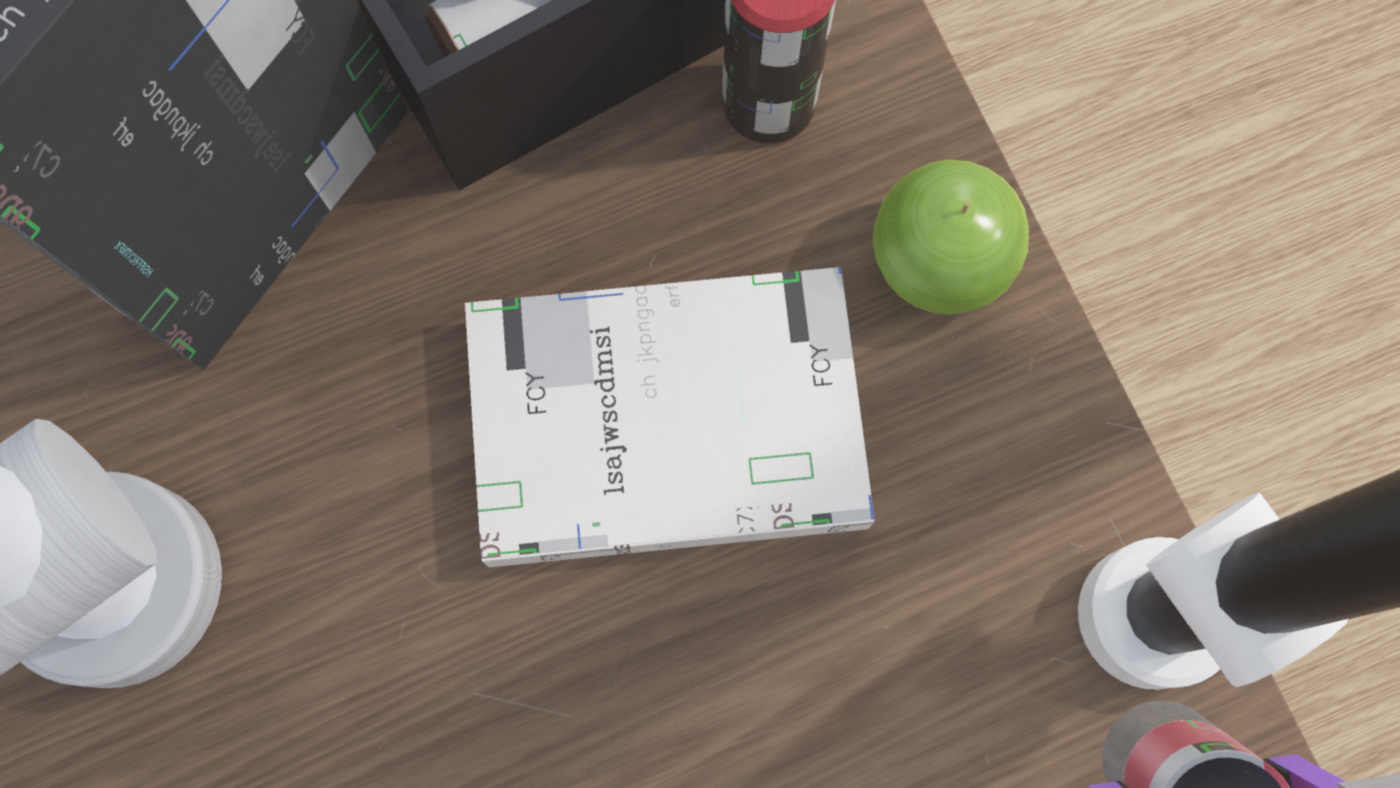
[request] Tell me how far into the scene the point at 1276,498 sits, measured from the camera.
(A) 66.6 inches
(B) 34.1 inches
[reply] A
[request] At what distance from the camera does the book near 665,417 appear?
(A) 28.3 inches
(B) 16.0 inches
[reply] A
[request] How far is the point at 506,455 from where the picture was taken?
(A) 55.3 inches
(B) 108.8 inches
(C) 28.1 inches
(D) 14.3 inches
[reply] C
